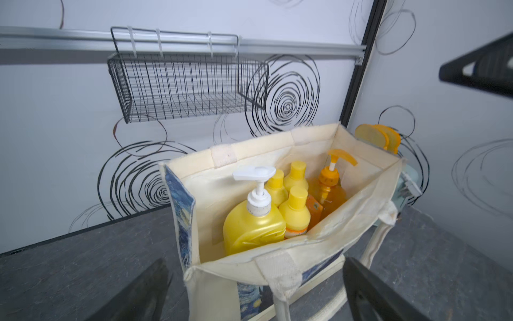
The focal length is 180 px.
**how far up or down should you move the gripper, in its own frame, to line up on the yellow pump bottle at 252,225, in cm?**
10 cm down

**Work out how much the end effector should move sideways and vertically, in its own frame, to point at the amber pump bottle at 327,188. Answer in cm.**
14 cm to the right, 12 cm down

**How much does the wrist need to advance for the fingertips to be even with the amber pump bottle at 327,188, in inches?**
9 in

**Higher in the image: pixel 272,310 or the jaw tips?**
the jaw tips

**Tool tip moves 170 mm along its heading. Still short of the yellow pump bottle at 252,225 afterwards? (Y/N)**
N

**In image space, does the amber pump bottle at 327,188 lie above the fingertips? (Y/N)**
Y

